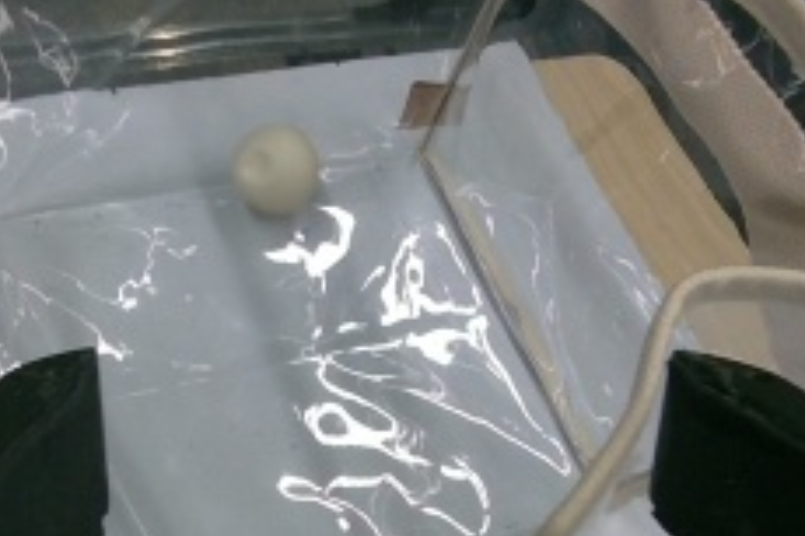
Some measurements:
[request] Quick check: the small white ball at pixel column 278, row 169 wider than 0.1 m? True or false?
[reply] false
[request] what is distance of the small white ball at pixel column 278, row 169 to the camera
Report lengths in metres.
[reply] 0.376 m
